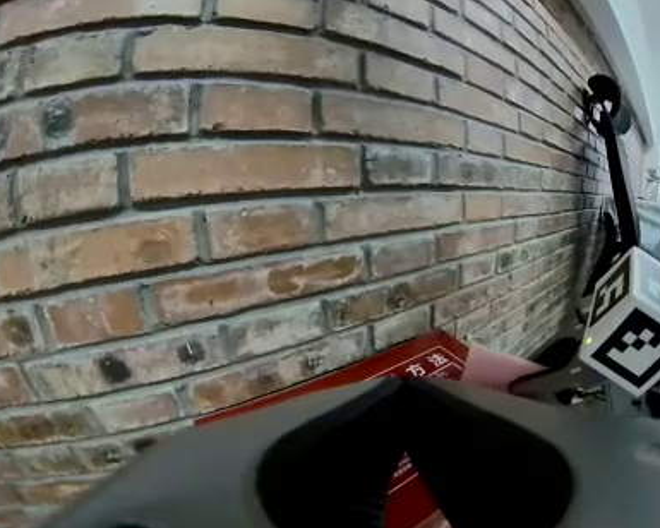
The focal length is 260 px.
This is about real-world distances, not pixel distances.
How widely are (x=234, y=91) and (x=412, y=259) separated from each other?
0.971 feet

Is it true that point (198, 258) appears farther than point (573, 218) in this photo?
No

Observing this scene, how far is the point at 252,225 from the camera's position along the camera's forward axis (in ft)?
0.862

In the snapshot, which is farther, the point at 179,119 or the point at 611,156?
the point at 611,156

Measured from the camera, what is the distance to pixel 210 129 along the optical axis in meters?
0.225

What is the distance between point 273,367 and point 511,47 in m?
0.693

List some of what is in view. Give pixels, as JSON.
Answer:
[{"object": "box", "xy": [388, 372]}]

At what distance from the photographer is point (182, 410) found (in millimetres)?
276

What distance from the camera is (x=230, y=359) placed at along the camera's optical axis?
0.286m

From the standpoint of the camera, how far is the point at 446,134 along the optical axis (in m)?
0.323

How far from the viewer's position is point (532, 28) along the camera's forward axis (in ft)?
1.109

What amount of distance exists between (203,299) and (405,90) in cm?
34.1

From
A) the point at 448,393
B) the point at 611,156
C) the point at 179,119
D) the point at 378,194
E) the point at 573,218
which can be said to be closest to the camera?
the point at 448,393

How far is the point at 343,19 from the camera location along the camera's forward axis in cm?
23.2

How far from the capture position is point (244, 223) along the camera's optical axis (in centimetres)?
26.0

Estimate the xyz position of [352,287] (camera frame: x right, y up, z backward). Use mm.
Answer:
(27, -29, -326)

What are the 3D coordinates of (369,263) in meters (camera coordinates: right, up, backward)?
(0.050, 0.001, -0.327)

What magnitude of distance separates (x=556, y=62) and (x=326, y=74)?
680mm
